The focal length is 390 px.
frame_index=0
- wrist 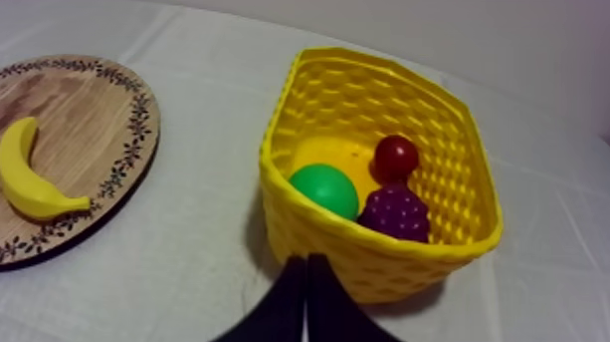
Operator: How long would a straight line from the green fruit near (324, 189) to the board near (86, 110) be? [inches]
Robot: Roughly 10.9 inches.
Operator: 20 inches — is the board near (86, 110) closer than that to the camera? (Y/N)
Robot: Y.
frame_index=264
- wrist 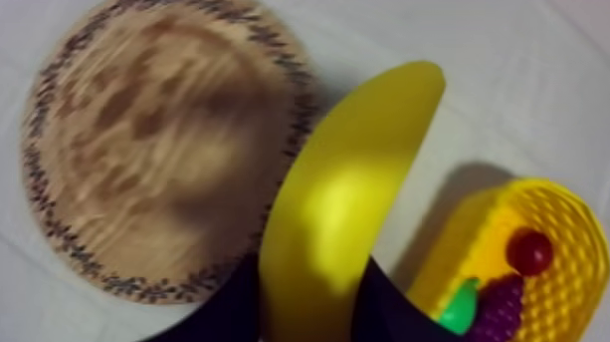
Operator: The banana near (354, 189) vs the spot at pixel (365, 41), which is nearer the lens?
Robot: The banana near (354, 189).
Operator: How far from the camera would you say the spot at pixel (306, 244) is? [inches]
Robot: Roughly 3.8 inches.
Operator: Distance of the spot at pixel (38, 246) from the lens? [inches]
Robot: Roughly 12.6 inches.
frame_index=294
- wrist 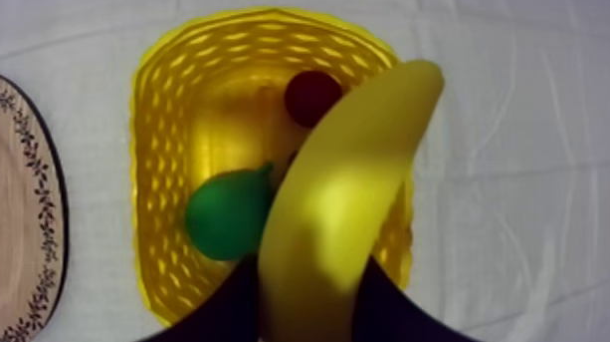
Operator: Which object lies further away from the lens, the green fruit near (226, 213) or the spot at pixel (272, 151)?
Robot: The spot at pixel (272, 151).
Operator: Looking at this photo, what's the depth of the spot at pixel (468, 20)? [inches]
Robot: Roughly 13.7 inches.
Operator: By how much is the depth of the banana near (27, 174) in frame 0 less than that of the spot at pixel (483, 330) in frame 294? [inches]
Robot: 4.0 inches.
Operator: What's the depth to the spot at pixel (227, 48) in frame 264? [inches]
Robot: Roughly 13.2 inches.
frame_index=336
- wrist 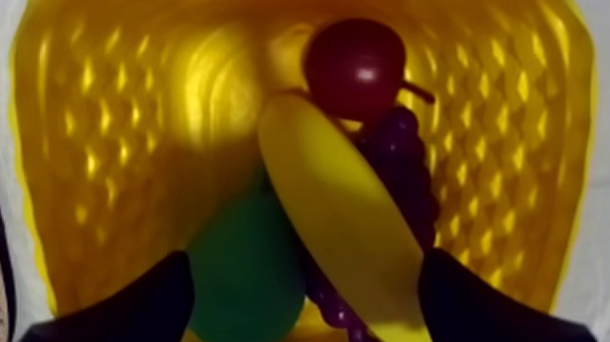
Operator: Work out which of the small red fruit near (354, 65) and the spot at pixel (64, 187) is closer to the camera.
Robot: The spot at pixel (64, 187).
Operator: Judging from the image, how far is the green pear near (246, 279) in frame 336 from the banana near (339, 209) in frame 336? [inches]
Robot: Roughly 2.0 inches.
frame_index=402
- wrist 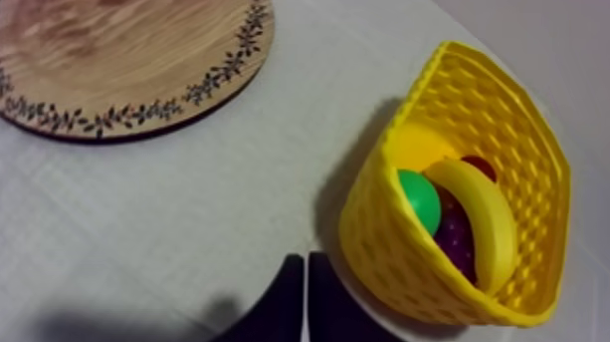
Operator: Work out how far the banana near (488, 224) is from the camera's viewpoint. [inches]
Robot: Roughly 10.2 inches.
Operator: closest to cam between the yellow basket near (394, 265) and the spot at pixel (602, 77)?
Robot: The yellow basket near (394, 265).
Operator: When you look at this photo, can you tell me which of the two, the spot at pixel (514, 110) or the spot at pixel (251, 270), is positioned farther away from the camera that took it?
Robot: The spot at pixel (514, 110).
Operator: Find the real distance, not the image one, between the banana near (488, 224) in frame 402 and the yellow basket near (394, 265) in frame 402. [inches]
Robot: Roughly 3.6 inches.
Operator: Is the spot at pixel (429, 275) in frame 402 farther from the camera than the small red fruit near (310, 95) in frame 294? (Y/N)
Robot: N.
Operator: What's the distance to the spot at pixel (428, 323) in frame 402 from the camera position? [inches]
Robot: Roughly 11.3 inches.
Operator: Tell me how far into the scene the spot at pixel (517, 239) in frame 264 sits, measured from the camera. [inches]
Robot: Roughly 13.8 inches.
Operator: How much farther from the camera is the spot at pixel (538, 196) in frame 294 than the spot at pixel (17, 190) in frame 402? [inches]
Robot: 5.8 inches.
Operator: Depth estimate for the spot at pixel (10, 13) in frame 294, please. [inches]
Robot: Roughly 11.6 inches.
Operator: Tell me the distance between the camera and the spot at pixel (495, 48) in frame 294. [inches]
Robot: Roughly 13.8 inches.
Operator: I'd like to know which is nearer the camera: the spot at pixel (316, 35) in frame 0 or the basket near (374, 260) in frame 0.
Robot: The basket near (374, 260) in frame 0.
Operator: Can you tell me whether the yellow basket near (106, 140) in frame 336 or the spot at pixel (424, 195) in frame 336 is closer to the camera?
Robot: The yellow basket near (106, 140) in frame 336.
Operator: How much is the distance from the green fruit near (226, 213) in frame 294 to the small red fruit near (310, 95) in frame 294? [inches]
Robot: Roughly 4.4 inches.
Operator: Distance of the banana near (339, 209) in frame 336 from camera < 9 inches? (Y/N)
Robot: Y.
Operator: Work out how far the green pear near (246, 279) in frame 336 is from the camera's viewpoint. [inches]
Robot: Roughly 5.8 inches.
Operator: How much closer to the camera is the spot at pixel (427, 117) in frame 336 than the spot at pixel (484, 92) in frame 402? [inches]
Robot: 5.5 inches.
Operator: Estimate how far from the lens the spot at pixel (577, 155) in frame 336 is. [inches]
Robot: Roughly 4.4 inches.
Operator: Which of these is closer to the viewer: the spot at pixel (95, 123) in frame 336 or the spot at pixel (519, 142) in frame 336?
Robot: The spot at pixel (95, 123) in frame 336.
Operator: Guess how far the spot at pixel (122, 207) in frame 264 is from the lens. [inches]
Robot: Roughly 12.9 inches.
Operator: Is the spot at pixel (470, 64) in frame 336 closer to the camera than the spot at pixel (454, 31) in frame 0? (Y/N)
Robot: Y.
